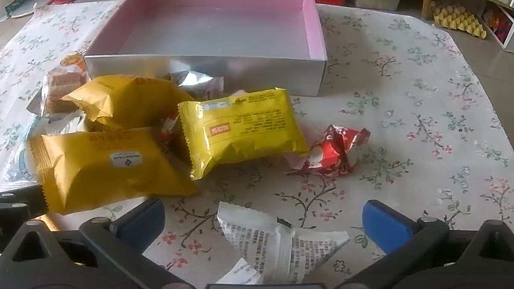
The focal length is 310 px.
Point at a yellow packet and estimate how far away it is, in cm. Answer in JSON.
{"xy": [246, 126], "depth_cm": 21.5}
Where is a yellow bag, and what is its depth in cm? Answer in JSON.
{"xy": [119, 102], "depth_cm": 20.4}
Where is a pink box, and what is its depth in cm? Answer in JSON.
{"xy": [256, 34], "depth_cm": 37.9}
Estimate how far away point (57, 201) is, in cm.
15.2
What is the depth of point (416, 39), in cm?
40.8
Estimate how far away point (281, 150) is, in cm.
21.7
